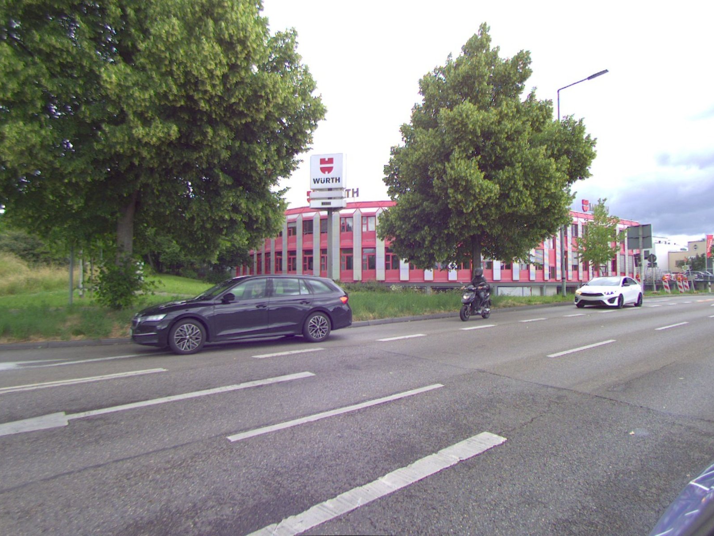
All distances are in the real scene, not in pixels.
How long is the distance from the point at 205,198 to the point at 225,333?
14.6 feet

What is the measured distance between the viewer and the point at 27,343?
928cm

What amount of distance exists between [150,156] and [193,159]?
0.91 metres

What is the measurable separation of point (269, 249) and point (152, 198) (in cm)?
3605

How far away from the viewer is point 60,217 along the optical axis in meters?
11.8

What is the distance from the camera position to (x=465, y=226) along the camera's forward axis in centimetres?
1773

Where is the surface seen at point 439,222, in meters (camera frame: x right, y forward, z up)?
(3.52, 18.91, 1.87)

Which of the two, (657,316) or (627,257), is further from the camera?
(627,257)

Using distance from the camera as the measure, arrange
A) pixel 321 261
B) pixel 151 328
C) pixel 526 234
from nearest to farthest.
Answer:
1. pixel 151 328
2. pixel 526 234
3. pixel 321 261

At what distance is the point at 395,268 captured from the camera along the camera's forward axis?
39.6 metres

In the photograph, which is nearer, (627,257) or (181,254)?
(181,254)

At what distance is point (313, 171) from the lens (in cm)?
2717

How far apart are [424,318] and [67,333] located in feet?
32.7

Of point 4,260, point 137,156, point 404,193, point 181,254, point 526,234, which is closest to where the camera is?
point 137,156

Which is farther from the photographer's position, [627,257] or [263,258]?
[627,257]

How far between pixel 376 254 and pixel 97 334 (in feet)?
101

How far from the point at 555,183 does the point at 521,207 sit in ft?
5.15

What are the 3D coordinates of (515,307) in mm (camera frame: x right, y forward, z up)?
(6652, 18724, -1599)

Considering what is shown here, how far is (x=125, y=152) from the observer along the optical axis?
9985mm

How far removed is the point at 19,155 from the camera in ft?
28.3

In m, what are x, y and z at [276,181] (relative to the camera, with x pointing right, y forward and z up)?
(-2.35, 12.92, 2.45)

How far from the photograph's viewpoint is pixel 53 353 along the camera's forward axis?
8528 mm

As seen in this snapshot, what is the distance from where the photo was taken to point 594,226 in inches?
1123
